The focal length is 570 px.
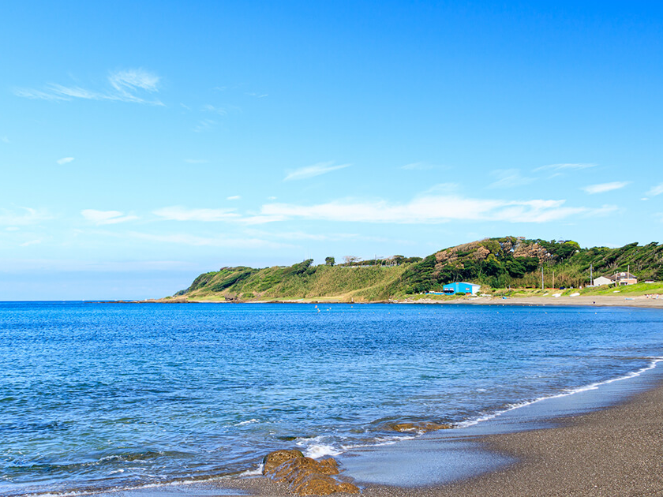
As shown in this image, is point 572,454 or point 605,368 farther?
point 605,368

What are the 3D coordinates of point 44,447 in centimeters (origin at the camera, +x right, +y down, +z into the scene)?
(-627, 436, 1236)

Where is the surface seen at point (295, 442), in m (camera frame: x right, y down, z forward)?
(-0.79, 4.24, 12.43)

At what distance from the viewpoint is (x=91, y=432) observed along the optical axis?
1377 centimetres

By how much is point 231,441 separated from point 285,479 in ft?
12.4

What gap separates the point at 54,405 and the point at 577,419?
1512cm

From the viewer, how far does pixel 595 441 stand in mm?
11025

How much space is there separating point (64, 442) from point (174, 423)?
8.94ft

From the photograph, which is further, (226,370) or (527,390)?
(226,370)

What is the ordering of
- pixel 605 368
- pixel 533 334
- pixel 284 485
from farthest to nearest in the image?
pixel 533 334
pixel 605 368
pixel 284 485

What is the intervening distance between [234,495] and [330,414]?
274 inches

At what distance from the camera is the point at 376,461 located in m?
10.4

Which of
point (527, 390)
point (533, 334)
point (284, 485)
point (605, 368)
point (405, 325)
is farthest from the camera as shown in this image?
point (405, 325)

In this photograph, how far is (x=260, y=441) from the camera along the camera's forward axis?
494 inches

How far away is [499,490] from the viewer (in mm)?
8339

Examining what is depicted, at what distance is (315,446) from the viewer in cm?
1187

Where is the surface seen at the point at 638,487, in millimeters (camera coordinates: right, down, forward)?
(4258, 3333, 7961)

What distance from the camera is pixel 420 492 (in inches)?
331

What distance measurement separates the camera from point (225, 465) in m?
10.6

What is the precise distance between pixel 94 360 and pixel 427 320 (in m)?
53.6

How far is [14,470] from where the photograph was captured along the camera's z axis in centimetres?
1070

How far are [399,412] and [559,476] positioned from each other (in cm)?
686

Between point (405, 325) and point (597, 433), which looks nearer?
point (597, 433)
